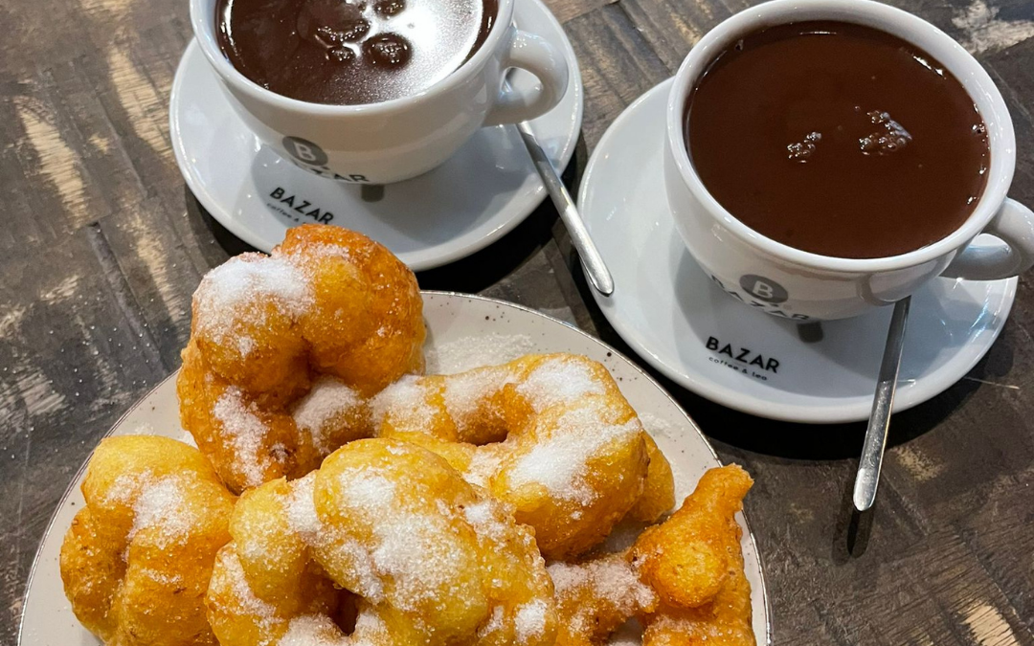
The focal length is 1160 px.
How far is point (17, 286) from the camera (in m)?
0.448
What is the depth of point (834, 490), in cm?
40.9
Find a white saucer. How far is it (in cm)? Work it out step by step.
Position in the image: (706, 313)
Endpoints: (578, 205), (941, 390)
Apparent size = sqrt((941 - 578)^2 + (390 - 205)^2) = 407 px
Real size: about 14.4 cm
Distance = focal length * real size / apparent size = 1160 * 14.4 / 407 = 41.0 cm
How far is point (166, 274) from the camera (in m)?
0.452
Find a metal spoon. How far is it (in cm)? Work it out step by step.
Position in the image: (567, 211)
Endpoints: (503, 81), (608, 295)
Apparent size = sqrt((608 - 503)^2 + (295 - 81)^2) = 238 px
Real size: about 8.7 cm
Distance = focal length * real size / apparent size = 1160 * 8.7 / 238 = 42.4 cm
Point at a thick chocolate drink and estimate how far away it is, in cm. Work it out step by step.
Position in the image: (837, 140)
Endpoints: (689, 102), (985, 177)
Apparent size = sqrt((985 - 689)^2 + (177 - 102)^2) = 305 px
Real size: about 9.8 cm
Distance = focal length * real size / apparent size = 1160 * 9.8 / 305 = 37.3 cm
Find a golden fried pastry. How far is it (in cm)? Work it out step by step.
Position in the image: (539, 443)
Endpoints: (390, 386), (671, 498)
Apparent size = sqrt((671 - 390)^2 + (498 - 386)^2) = 302 px
Real size: about 9.3 cm
Distance = focal length * real size / apparent size = 1160 * 9.3 / 302 = 35.7 cm
